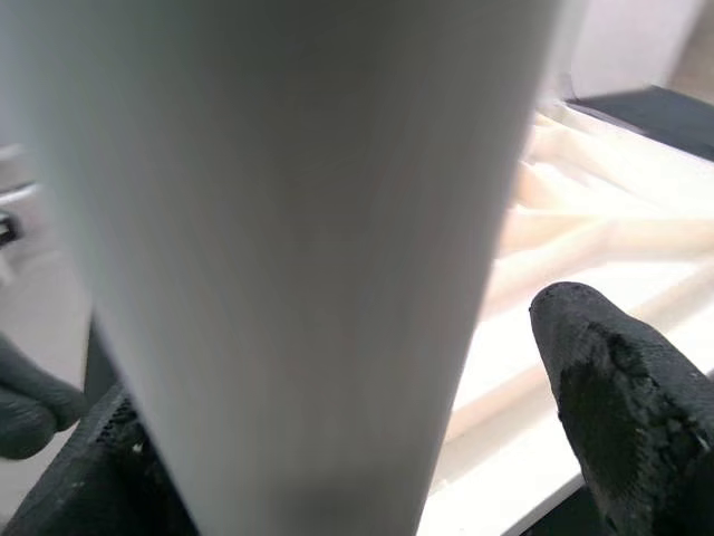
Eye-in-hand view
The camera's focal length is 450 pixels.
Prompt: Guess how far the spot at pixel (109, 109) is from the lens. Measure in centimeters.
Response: about 4.1 cm

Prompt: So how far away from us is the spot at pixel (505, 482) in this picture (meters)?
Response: about 0.216 m

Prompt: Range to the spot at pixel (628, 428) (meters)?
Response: about 0.063 m

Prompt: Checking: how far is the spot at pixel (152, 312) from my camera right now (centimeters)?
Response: about 5.2 cm

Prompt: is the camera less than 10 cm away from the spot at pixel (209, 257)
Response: yes

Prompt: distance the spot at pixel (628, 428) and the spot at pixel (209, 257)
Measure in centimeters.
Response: about 6.1 cm

